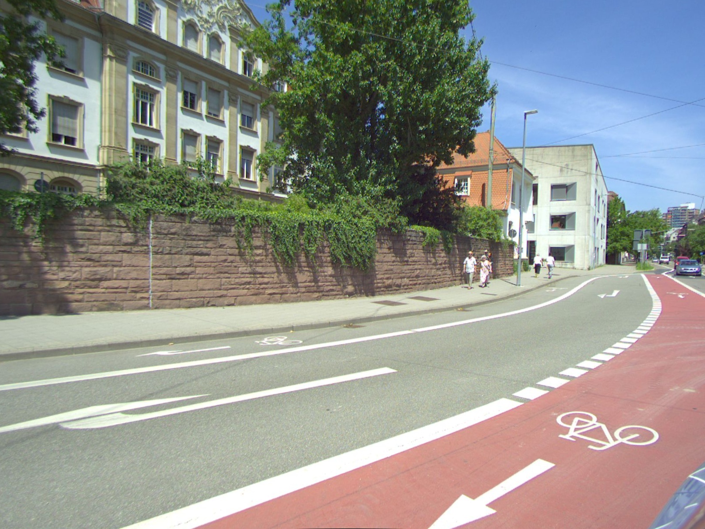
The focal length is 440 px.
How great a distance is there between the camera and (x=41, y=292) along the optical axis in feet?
31.1

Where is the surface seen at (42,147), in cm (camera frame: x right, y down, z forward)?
(-1830, -663, 2576)

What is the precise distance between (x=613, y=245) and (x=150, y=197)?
81535mm

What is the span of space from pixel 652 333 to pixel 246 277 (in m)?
9.60

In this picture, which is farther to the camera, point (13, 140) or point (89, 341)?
point (13, 140)

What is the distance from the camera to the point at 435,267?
61.5ft

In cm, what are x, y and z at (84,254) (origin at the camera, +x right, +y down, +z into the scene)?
(-602, -21, 981)

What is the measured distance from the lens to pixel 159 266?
10.6 meters

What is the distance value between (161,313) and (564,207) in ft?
164

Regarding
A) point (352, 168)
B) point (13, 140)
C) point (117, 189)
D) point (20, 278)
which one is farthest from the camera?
point (13, 140)

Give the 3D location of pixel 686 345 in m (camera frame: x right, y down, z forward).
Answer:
(5.93, 1.39, 7.80)

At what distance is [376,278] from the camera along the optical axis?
603 inches

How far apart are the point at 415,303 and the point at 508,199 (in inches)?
824

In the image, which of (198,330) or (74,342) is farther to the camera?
(198,330)

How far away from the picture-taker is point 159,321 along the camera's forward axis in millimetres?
9121

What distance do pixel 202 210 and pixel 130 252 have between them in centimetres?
195

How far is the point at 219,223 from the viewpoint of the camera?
11403 millimetres

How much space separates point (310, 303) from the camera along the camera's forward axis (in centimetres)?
1255

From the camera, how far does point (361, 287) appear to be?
48.4ft

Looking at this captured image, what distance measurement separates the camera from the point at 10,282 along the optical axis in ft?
30.3

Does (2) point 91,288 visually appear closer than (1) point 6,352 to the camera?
No

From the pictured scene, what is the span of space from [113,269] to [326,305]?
5.37 meters

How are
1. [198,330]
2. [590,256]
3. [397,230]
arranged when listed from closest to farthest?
[198,330] < [397,230] < [590,256]
